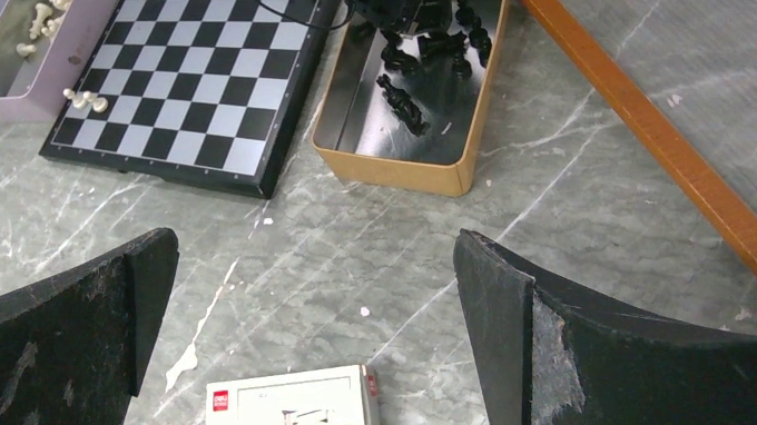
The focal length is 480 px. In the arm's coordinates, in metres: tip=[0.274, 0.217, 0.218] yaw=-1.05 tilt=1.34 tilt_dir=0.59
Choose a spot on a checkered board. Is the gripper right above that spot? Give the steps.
Checkered board: pixel (185, 85)
Spot straight below the gripper: (420, 341)
Gap right in the image ≈ -0.208 m
Gap up in the image ≈ 0.251 m
Image right, in the arm's axes = (cos(yaw), sin(yaw)) = (cos(-1.05), sin(-1.05)) = (0.498, -0.867)
Image up, in the arm's axes = (-sin(yaw), cos(yaw)) = (0.867, 0.498)
Move = gap right × image right + gap up × image up = -0.208 × (0.498, -0.867) + 0.251 × (0.867, 0.498) = (0.114, 0.305) m
New position = tip + move = (0.274, 0.217) + (0.114, 0.305) = (0.388, 0.522) m
Length of the move = √(0.114² + 0.305²) = 0.326 m
Lined up (within 0.02 m)? 0.326 ≥ 0.02, so no
